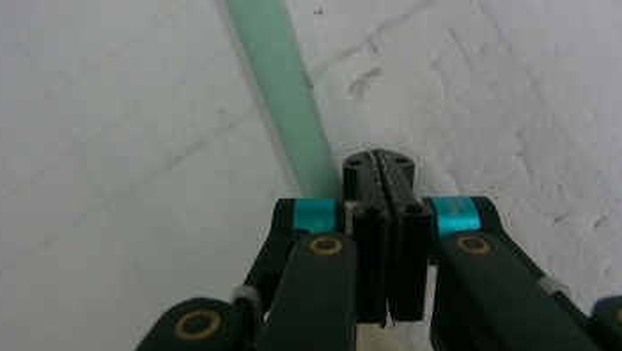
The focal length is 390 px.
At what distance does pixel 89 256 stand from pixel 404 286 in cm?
10.4

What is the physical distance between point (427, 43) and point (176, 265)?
10.1 centimetres

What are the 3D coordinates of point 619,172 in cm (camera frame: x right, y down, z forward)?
(8.3, -0.1, 9.8)

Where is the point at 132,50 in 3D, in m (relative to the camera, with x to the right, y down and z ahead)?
(-0.056, -0.039, 0.124)

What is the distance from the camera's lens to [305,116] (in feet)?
0.374

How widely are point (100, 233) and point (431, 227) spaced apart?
0.106m

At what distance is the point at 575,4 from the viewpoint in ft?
0.327

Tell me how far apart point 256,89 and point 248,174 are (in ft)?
0.084

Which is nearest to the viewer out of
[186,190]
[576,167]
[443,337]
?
[443,337]

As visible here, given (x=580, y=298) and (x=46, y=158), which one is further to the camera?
(x=46, y=158)

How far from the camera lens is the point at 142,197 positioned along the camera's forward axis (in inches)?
4.89

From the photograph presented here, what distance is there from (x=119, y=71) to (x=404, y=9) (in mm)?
90

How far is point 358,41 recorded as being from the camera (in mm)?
111

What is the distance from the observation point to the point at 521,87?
0.103 meters

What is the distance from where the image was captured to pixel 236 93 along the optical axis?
118mm

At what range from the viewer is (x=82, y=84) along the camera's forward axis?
127 millimetres

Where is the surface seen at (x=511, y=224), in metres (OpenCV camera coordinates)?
(0.056, 0.014, 0.104)

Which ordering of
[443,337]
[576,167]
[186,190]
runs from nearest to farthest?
[443,337] → [576,167] → [186,190]

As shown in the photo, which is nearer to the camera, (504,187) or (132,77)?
(504,187)

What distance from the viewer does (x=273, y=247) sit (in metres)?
0.074

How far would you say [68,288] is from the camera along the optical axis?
5.10 inches

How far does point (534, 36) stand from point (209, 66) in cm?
9.4

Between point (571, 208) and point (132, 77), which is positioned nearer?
point (571, 208)
